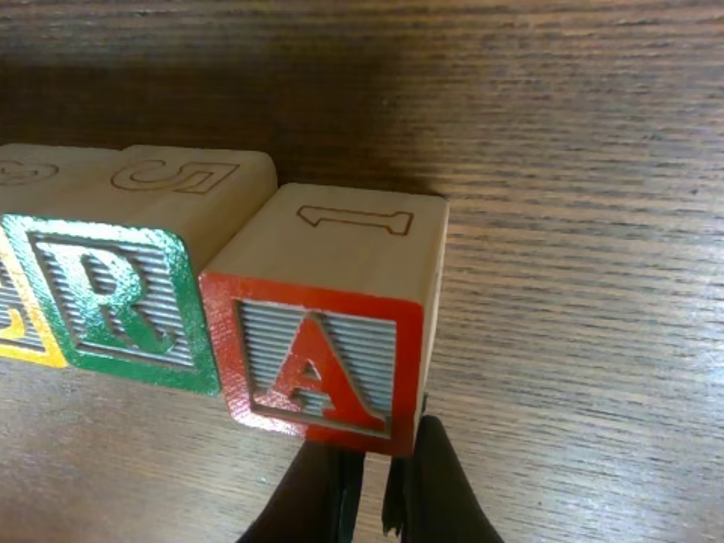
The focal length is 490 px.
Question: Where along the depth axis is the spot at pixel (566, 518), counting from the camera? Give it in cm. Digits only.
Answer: 12.1

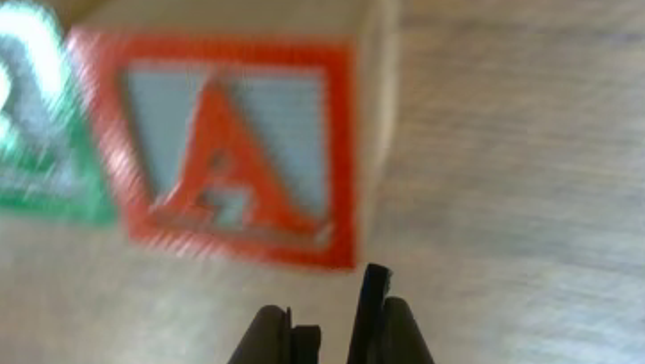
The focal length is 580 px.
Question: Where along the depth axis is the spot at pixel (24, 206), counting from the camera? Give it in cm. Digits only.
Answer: 7.6

